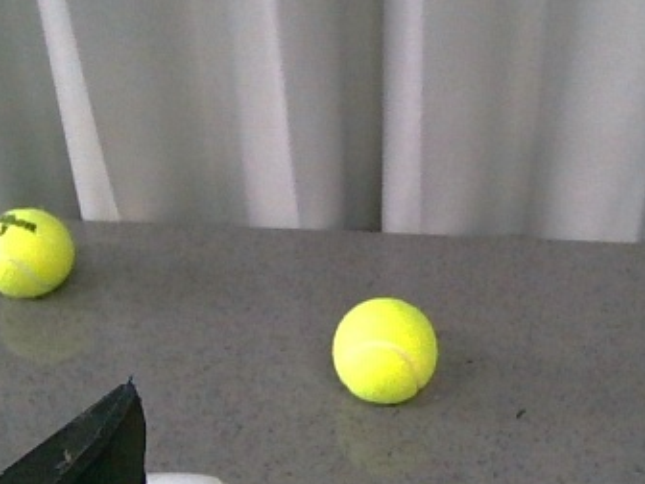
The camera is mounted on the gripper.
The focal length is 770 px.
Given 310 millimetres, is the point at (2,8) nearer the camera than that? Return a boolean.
false
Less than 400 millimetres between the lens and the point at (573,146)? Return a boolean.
false
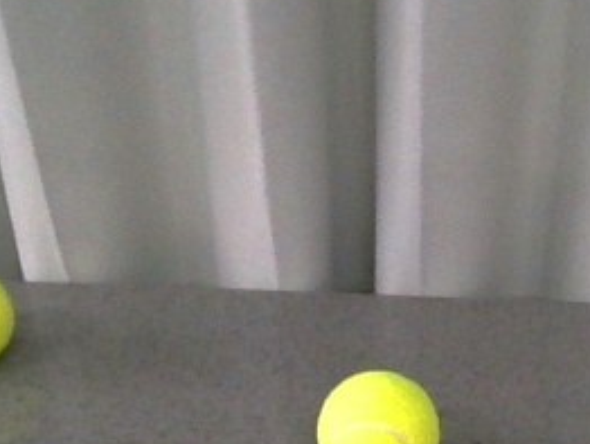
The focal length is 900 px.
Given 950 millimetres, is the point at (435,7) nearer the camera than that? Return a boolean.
true
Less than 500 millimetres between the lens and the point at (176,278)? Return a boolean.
false
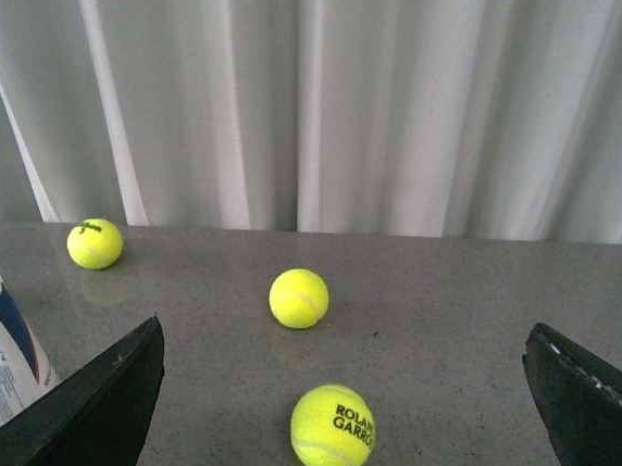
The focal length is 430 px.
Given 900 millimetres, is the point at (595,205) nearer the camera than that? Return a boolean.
true
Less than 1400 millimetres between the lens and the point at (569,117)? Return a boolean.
true
